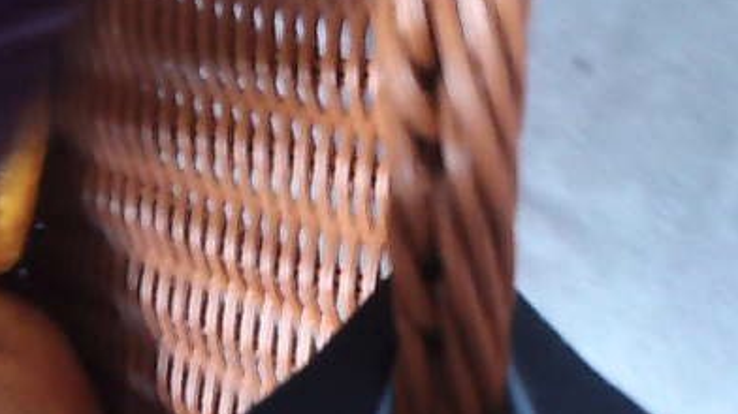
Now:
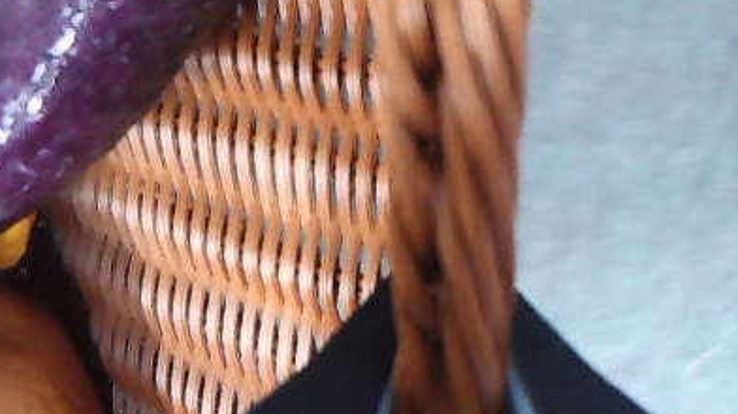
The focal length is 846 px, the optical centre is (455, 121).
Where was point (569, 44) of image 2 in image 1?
out of view
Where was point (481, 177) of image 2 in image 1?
moved
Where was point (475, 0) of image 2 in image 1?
moved
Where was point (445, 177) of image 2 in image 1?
moved
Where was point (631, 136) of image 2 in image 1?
out of view
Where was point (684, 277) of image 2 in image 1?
out of view
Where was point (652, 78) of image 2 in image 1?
out of view
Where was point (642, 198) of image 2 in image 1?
out of view
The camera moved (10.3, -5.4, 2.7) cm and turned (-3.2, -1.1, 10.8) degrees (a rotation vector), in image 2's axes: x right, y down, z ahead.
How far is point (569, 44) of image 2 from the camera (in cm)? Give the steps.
In image 1: out of view, so can't triangulate
Depth by eye ≈ 24.7 cm
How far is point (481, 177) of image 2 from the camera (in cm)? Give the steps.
In image 1: it moved, so can't triangulate
Depth by eye ≈ 8.9 cm
